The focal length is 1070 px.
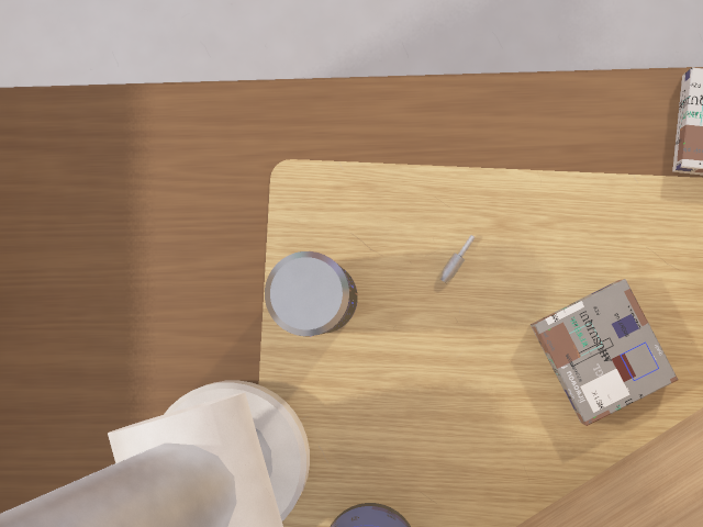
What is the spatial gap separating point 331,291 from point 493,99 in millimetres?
229

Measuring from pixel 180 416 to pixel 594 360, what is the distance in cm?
30.6

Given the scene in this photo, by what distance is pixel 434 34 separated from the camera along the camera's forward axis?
4.732ft

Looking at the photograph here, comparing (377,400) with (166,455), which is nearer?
(166,455)

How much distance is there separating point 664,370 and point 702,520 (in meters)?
0.211

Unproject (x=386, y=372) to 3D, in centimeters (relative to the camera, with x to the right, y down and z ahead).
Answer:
(2.6, 8.1, 79.2)

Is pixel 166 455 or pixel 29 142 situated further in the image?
pixel 29 142

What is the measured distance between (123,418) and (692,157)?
1.498 ft

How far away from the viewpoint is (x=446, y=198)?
0.796m

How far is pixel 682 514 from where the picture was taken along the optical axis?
1.920ft

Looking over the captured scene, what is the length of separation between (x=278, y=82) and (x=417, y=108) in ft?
0.350

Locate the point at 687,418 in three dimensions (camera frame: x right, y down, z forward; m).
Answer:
(0.243, 0.112, 0.776)

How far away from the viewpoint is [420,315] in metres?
0.793

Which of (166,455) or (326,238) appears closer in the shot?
(166,455)

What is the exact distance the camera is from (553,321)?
76.1cm

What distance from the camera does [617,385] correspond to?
757mm

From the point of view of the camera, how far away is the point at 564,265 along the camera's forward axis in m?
0.790

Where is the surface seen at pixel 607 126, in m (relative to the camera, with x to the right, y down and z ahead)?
(0.190, -0.101, 0.795)

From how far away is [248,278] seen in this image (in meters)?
0.802

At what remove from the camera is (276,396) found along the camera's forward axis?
30.59 inches

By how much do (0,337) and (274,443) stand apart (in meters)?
0.227
